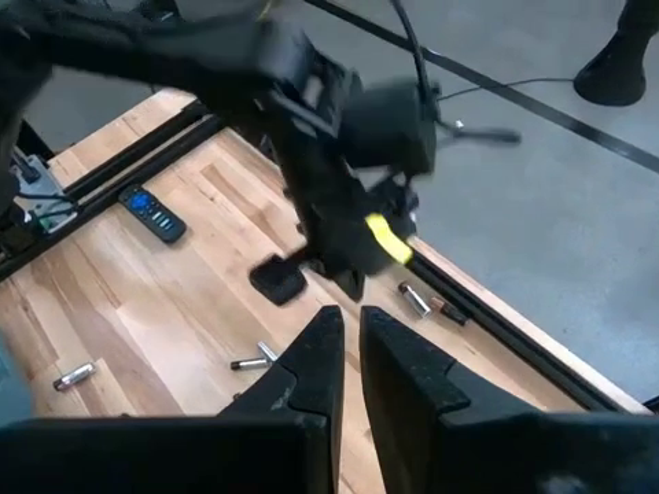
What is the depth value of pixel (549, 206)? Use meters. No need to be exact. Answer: 1.64
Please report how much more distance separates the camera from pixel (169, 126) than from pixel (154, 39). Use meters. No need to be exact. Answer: 0.44
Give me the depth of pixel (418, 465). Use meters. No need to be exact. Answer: 0.07
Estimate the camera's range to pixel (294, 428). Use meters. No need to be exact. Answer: 0.03
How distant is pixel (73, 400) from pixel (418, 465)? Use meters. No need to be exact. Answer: 0.59
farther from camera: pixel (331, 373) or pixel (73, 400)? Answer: pixel (73, 400)
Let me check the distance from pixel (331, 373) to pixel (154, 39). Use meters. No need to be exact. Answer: 0.33
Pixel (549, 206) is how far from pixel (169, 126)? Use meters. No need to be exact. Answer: 1.39
